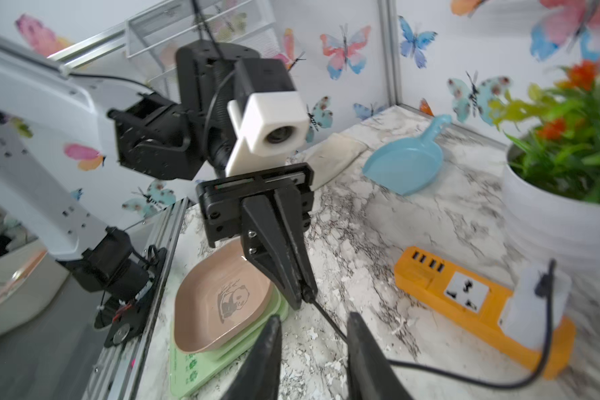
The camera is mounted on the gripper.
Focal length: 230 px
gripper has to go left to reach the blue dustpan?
No.
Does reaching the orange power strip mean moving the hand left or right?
right
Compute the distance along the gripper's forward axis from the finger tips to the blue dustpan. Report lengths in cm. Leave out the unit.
38.7
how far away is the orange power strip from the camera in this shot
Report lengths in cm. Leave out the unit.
27.1
